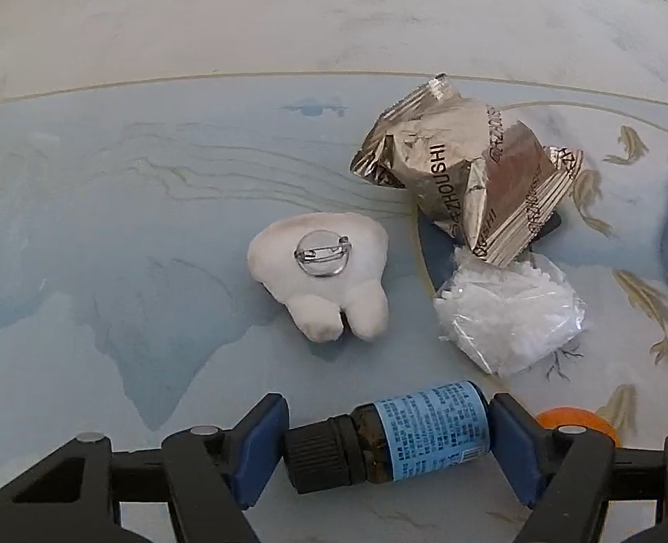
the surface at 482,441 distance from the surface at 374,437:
2.9 cm
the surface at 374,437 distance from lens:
12.8 cm
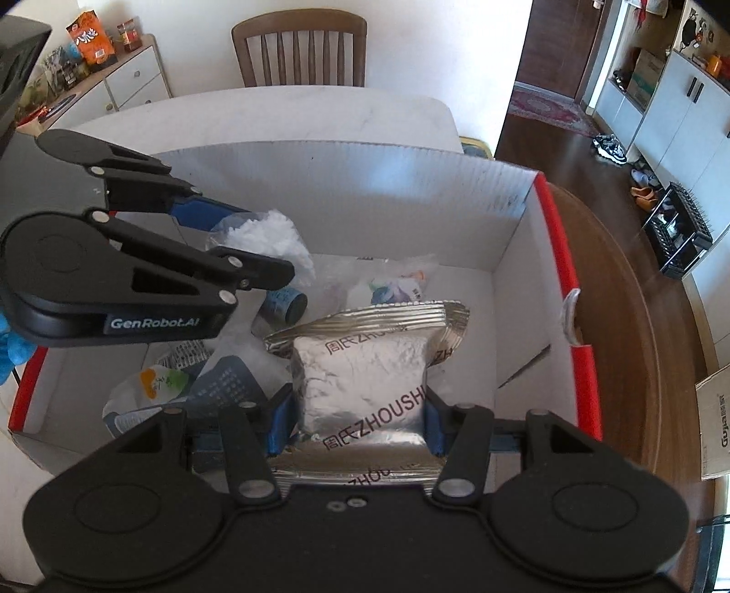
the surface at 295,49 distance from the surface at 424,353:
110.7 cm
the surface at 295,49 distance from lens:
81.1 cm
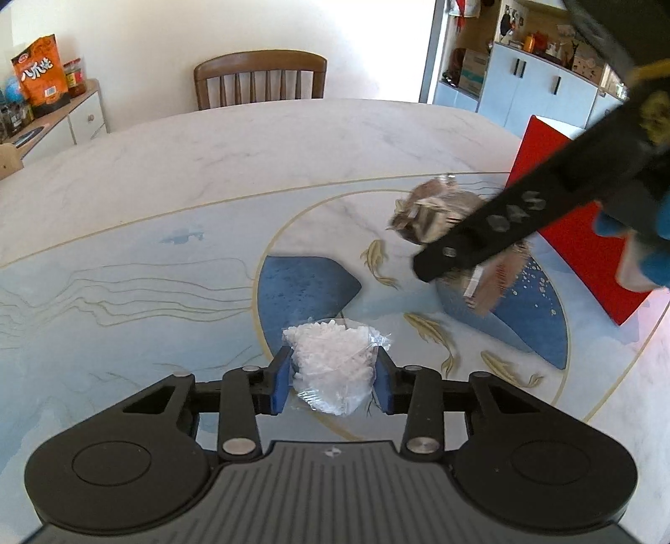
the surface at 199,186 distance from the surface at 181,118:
24.6 cm
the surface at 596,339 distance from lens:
18.4 cm
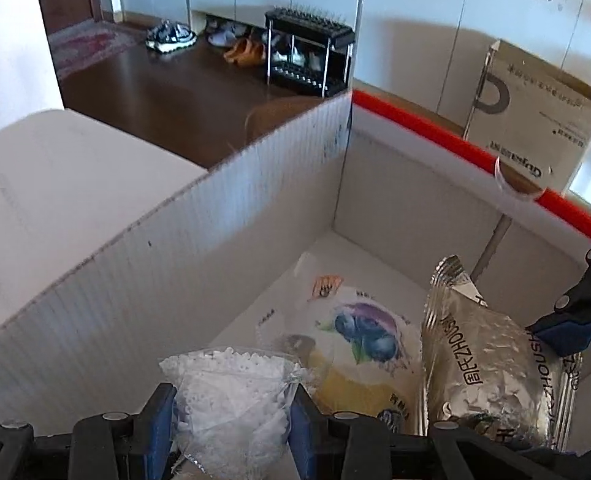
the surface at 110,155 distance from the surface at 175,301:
20.6 cm
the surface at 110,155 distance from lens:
34.7 cm
